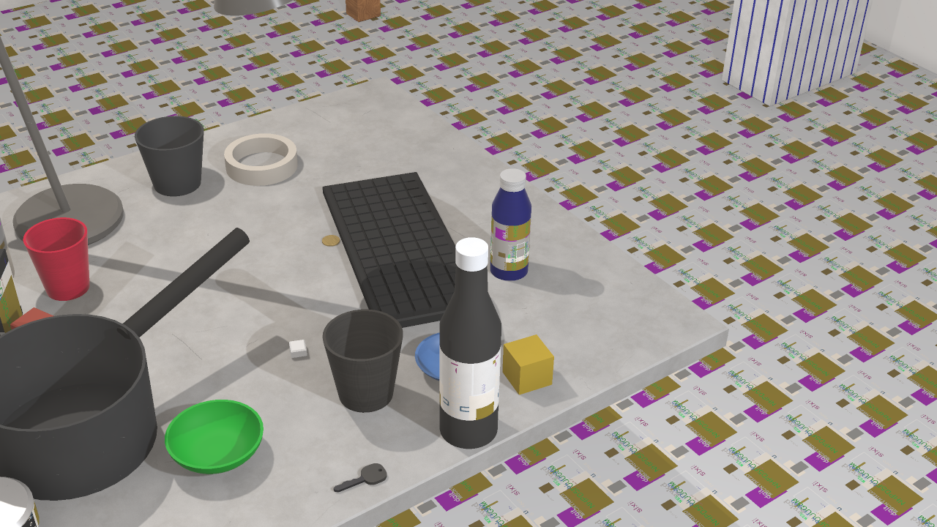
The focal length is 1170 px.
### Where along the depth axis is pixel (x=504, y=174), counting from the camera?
About 1.35 meters.

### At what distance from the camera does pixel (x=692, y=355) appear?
About 1.33 meters.

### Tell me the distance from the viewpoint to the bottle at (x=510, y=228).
About 1.37 meters.

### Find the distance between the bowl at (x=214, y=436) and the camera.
About 1.19 meters.

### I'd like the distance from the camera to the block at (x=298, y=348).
About 1.29 meters.

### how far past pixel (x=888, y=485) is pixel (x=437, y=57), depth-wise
About 1.45 meters.

